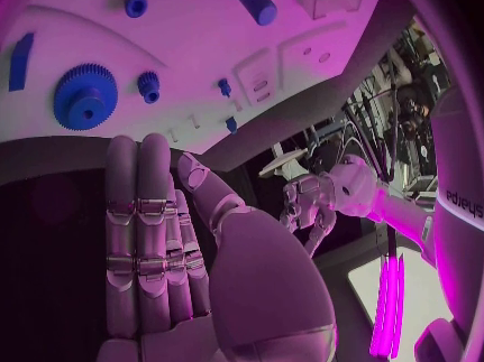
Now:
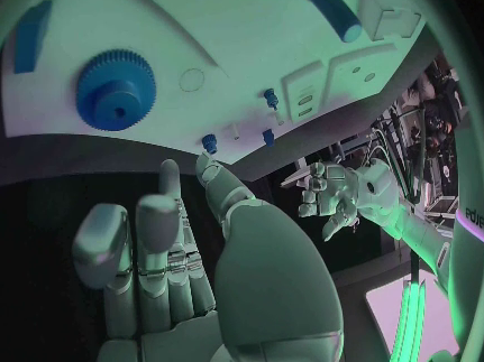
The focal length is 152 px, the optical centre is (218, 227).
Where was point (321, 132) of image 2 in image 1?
[288, 118]
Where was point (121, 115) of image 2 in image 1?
[90, 117]
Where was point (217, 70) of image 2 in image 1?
[168, 70]
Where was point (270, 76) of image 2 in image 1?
[219, 68]
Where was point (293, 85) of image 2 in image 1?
[244, 73]
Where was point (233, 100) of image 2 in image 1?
[188, 93]
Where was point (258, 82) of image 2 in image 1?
[210, 74]
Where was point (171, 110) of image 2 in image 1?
[133, 108]
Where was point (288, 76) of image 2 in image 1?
[238, 66]
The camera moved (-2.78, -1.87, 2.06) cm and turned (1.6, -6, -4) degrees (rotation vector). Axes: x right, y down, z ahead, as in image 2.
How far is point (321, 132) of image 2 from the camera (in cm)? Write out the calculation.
Match in image 1: (288, 118)
Lens distortion: too large to triangulate
Depth by eye ~ 33.9 cm
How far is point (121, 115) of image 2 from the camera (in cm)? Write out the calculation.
Match in image 1: (90, 117)
Lens distortion: too large to triangulate
Depth by eye ~ 8.9 cm
